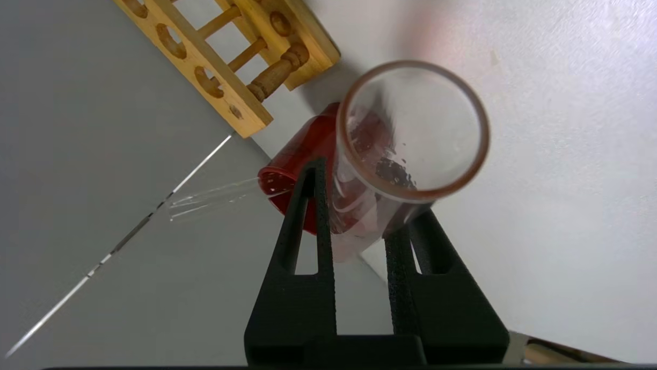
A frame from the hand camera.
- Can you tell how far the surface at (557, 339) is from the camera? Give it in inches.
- 15.1 inches
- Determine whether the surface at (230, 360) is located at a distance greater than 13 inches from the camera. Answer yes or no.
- yes
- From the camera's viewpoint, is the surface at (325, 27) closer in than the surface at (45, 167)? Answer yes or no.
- yes
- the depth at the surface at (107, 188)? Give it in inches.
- 14.0 inches
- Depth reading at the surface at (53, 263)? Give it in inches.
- 12.9 inches
